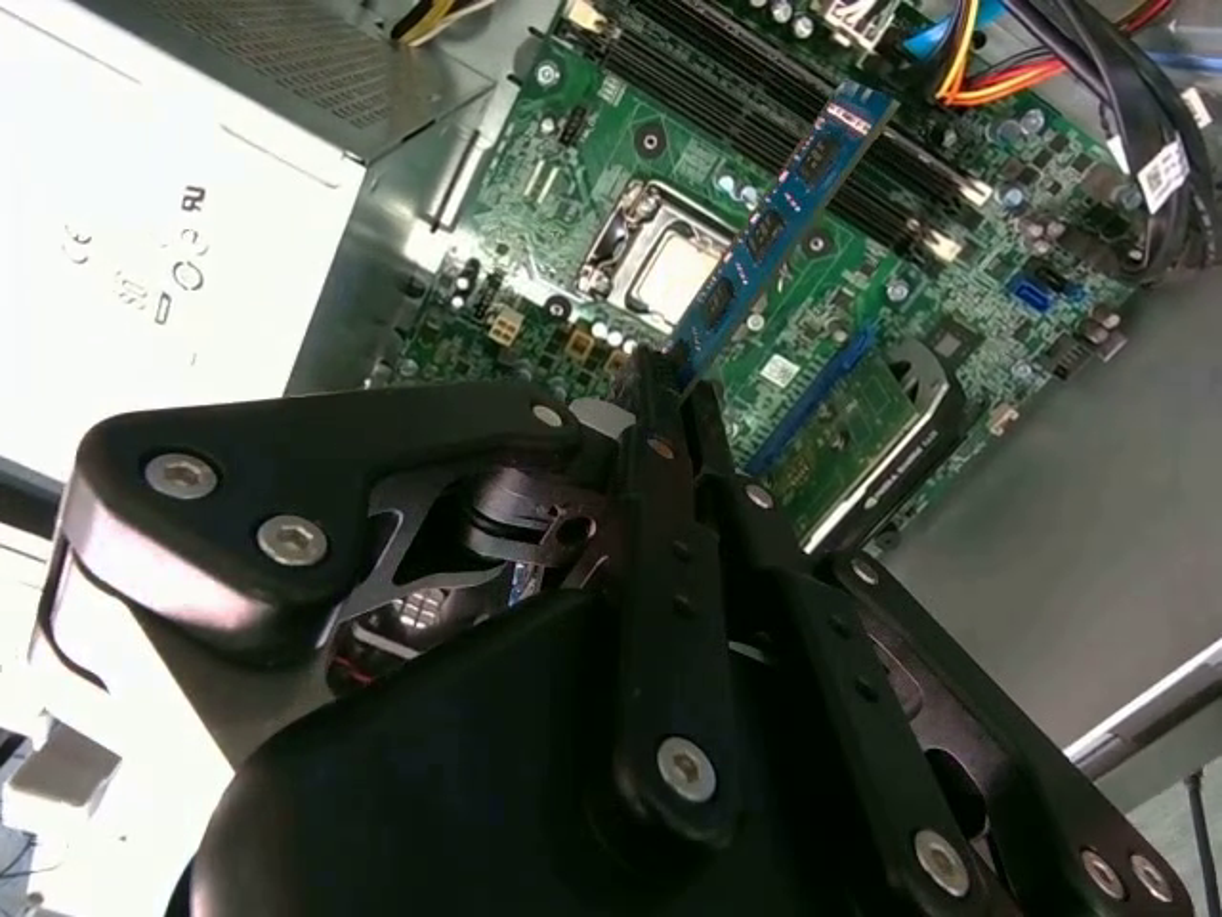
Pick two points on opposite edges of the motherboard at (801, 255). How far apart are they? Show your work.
Actual size ≈ 24.7 cm
Edges: (501, 134), (1080, 368)
Apparent size = √((1080 - 501)² + (368 - 134)²) = 624 px
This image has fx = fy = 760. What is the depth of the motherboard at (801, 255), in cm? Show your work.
Depth = focal length × actual size / apparent size = 760 × 24.7 / 624 = 30.1 cm
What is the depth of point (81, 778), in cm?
29.1
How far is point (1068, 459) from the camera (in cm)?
29.3
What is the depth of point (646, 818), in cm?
6.0
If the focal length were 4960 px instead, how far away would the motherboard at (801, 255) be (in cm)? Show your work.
Depth = focal length × actual size / apparent size = 4960 × 24.7 / 624 = 196.3 cm
